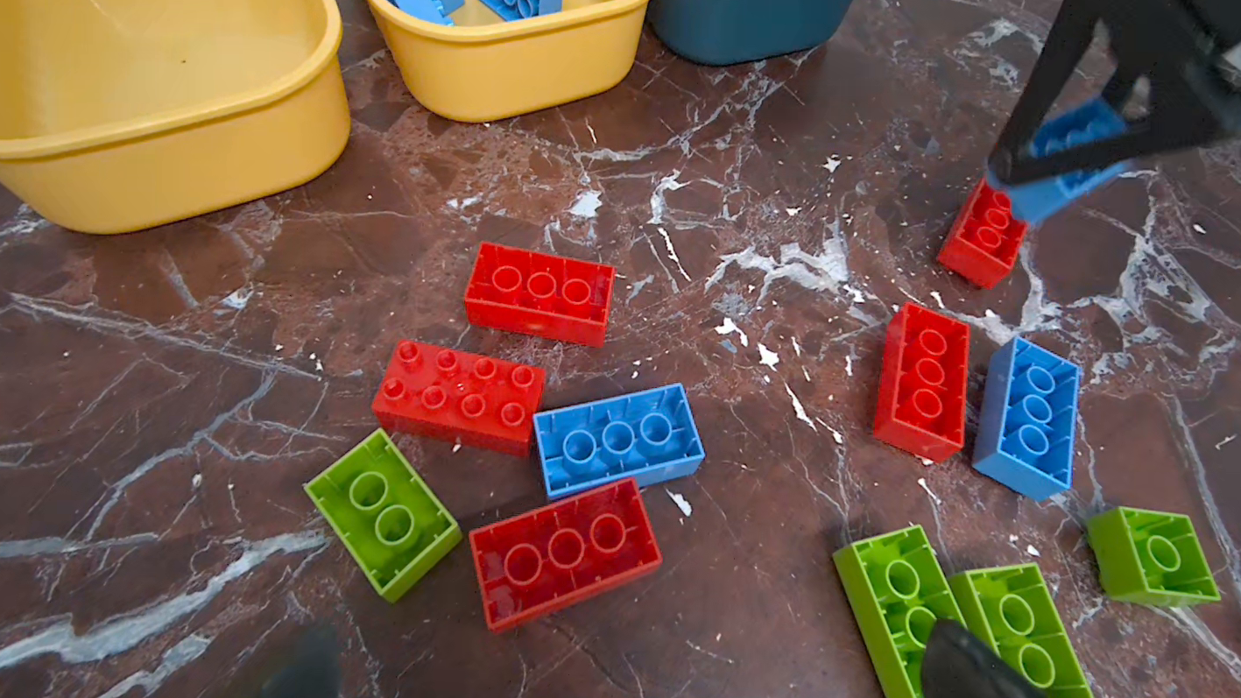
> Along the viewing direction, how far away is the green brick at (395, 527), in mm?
approx. 217 millimeters
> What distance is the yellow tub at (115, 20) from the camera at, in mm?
approx. 343 millimeters
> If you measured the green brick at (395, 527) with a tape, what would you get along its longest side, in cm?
approx. 5.1 centimeters
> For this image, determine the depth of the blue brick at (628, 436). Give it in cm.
approx. 24.3 centimeters
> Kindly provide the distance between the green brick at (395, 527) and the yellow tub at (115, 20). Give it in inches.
approx. 13.4 inches
